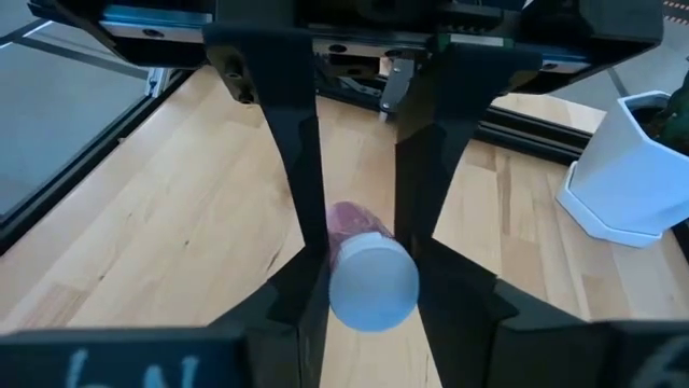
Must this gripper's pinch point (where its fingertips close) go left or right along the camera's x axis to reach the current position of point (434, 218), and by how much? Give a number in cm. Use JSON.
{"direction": "right", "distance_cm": 1.9}

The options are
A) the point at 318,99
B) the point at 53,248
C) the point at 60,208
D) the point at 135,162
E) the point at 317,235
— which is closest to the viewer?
the point at 317,235

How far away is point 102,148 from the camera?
408 mm

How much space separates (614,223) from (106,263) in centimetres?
55.4

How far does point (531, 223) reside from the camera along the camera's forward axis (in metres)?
0.436

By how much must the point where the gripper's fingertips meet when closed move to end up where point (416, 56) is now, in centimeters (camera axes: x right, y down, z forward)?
(1.6, -6.7, 1.5)

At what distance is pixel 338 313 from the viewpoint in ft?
0.316

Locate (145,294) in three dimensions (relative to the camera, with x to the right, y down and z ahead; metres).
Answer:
(-0.177, 0.092, 0.312)

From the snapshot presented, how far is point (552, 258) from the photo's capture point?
0.406 metres

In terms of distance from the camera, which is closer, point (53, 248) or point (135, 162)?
point (53, 248)

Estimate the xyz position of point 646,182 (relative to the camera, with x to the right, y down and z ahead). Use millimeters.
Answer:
(320, -11, 363)

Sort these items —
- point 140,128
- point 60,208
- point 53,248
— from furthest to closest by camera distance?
point 140,128, point 60,208, point 53,248

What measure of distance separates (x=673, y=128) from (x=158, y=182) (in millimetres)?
554

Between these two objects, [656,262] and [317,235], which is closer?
[317,235]

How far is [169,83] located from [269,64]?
0.489 metres

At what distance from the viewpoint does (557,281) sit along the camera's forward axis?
1.265 feet

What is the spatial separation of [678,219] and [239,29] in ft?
1.685

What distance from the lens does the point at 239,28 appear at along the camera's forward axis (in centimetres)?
8.8

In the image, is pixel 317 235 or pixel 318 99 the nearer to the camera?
pixel 317 235

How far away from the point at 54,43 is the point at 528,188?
2.468 m

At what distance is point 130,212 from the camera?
0.363m

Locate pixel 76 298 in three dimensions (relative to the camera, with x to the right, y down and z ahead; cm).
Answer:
(-23.2, 9.2, 30.1)

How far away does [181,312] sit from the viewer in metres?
0.307

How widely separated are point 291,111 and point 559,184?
505mm

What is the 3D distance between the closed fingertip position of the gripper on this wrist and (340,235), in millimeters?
13

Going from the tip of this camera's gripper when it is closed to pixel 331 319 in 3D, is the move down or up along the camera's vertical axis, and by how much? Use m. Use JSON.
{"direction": "down", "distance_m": 0.099}

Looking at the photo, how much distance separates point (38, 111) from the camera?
158.0cm
